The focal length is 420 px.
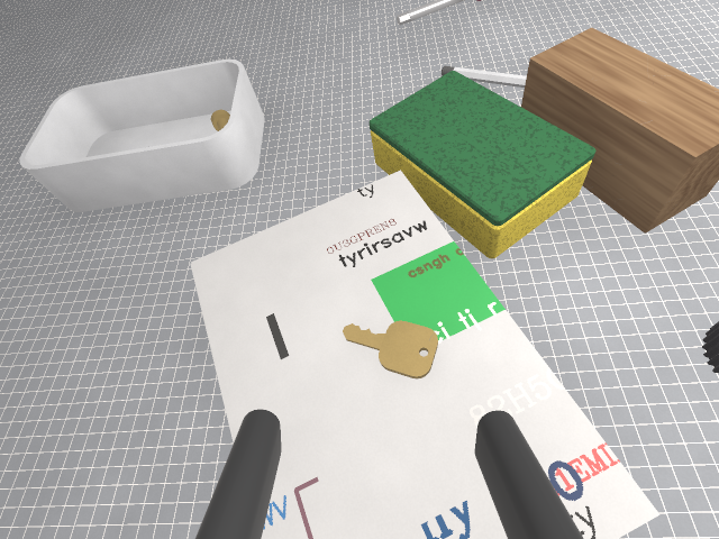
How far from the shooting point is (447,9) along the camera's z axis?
386mm

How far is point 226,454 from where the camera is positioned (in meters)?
0.20

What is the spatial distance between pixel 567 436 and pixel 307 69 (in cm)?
34.3

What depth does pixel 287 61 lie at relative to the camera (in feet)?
1.25

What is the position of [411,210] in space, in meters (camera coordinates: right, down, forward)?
(0.028, -0.032, 0.227)

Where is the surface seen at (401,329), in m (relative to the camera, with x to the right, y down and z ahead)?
(0.019, 0.027, 0.187)

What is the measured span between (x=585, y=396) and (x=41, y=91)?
54.0cm

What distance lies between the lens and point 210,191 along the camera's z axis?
30.0 cm

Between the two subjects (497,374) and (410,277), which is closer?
(497,374)

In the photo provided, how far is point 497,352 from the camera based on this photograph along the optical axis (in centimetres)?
17.8

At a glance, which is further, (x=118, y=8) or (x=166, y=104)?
(x=118, y=8)

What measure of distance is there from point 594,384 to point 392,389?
9.4 cm

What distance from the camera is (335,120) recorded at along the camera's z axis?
0.32 m

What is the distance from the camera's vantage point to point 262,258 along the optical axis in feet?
0.74

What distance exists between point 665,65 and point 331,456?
9.95 inches

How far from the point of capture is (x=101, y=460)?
0.21 meters

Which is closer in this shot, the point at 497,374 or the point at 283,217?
the point at 497,374
